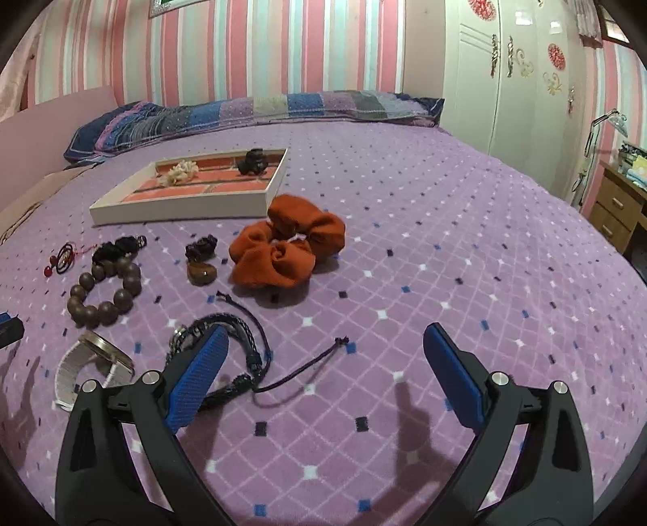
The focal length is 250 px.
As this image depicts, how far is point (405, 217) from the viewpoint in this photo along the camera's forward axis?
293 mm

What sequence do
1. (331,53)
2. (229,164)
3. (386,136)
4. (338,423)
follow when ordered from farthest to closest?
(331,53) > (386,136) > (229,164) > (338,423)

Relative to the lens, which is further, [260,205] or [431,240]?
[260,205]

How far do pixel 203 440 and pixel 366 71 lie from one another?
191.9 centimetres

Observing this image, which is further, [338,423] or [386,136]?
[386,136]

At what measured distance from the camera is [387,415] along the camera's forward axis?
0.111m

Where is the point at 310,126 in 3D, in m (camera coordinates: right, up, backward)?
(-0.049, 0.518, -0.892)

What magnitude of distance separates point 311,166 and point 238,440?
0.448 m

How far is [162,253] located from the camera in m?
0.229

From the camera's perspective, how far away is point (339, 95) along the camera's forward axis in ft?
3.447

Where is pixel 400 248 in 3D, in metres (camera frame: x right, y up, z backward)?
(0.076, 0.009, -0.236)

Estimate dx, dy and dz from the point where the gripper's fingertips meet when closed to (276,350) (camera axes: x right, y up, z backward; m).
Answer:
(-0.030, -0.021, -0.019)

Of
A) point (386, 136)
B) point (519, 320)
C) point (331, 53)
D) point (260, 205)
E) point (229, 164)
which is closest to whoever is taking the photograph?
point (519, 320)

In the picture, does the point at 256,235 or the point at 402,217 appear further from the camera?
the point at 402,217

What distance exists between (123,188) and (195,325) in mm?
416

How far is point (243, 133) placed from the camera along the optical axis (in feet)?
2.709

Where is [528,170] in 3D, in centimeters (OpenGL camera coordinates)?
(144.6, 61.3, -123.1)

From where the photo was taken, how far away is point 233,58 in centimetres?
121.6

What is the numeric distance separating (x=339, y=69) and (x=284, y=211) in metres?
1.709

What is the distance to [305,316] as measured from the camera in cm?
17.2

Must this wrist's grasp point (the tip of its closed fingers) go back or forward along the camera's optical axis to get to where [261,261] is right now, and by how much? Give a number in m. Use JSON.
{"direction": "forward", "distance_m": 0.041}

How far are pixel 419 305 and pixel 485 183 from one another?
0.422 m

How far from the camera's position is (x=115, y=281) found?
0.190 meters

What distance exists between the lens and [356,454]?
0.096 m

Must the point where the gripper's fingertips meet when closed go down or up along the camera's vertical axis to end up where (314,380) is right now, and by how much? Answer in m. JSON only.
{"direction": "down", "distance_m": 0.034}

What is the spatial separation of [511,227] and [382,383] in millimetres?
307

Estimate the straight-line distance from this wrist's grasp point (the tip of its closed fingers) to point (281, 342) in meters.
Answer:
0.041
